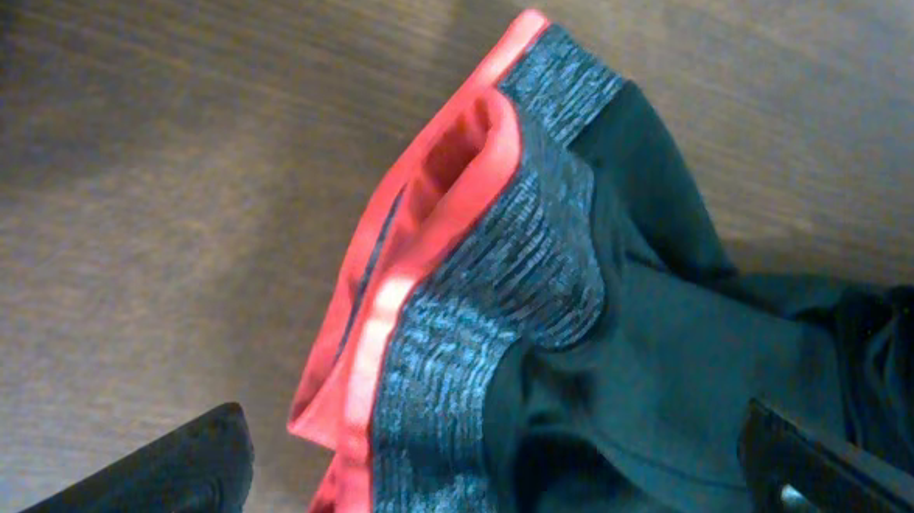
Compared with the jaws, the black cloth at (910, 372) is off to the right.
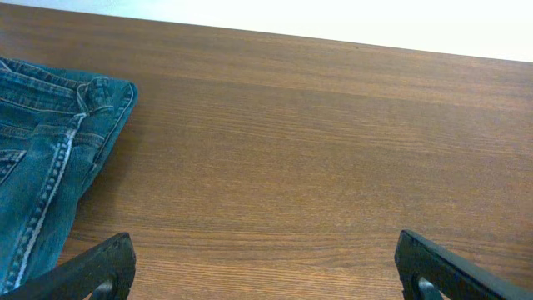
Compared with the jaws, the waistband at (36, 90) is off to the left.
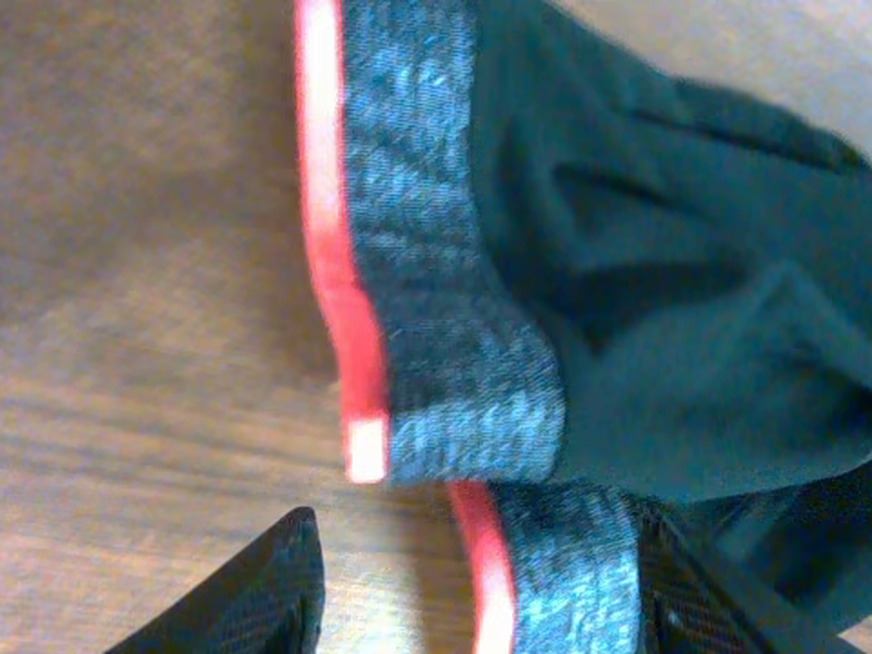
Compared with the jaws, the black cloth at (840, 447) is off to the right.
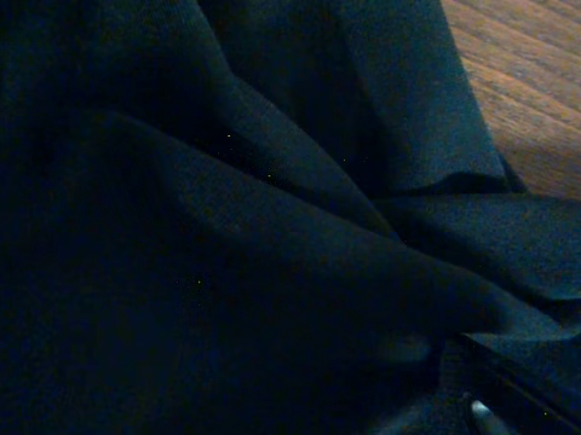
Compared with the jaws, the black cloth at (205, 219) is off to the left.
